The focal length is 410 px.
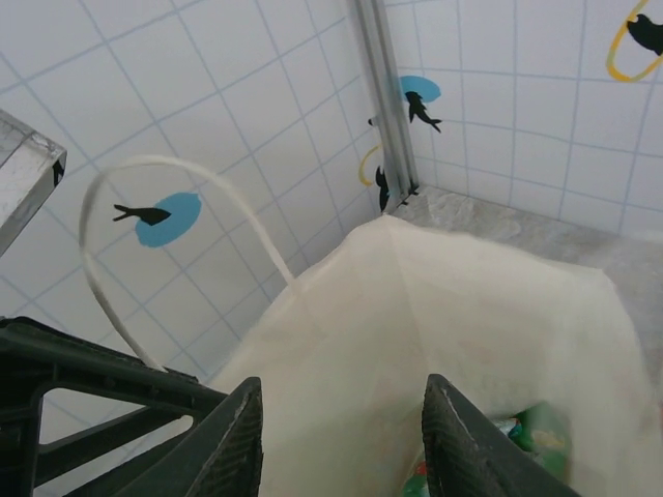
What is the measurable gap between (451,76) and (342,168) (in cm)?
20.3

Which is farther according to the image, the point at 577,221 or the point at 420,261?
the point at 577,221

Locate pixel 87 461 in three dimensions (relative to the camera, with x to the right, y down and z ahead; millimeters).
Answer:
(-100, 85, 161)

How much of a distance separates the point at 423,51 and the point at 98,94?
405mm

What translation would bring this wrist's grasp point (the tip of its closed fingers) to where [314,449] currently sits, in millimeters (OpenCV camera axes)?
(-16, 95, 166)

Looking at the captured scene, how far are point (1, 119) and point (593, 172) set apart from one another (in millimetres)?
565

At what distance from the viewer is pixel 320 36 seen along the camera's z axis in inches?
20.91

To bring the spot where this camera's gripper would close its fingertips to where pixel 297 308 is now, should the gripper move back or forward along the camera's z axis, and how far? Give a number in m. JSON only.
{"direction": "forward", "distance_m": 0.125}

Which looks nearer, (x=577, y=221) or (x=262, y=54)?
(x=262, y=54)

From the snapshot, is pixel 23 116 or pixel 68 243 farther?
pixel 68 243

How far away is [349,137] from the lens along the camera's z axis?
62.7cm

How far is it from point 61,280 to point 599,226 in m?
0.65

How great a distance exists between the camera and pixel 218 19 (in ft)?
1.43

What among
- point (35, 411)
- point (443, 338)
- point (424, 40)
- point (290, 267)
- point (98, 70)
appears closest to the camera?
point (35, 411)

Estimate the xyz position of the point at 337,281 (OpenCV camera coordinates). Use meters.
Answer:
(0.001, 0.018, 0.232)

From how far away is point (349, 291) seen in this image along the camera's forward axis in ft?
0.79

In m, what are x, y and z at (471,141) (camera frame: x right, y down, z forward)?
(0.200, -0.158, 0.593)

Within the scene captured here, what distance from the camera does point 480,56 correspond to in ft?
1.64

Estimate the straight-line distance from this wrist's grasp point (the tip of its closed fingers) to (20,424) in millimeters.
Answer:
86

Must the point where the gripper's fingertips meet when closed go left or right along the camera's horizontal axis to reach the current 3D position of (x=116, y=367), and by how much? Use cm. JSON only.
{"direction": "left", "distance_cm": 6.8}

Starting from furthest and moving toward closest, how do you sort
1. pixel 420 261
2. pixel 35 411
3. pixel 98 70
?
pixel 98 70
pixel 420 261
pixel 35 411

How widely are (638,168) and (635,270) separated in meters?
0.12

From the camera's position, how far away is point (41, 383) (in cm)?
10.6

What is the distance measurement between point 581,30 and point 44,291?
1.994ft

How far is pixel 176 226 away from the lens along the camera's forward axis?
0.48m

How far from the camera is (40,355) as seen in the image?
0.10 metres

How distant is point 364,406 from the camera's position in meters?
0.30
